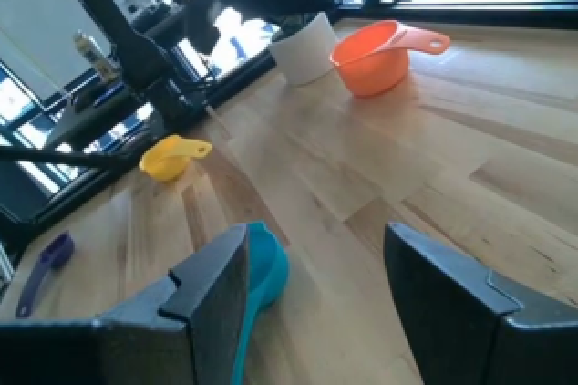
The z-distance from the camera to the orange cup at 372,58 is forty-one centimetres.
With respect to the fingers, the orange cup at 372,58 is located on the right.
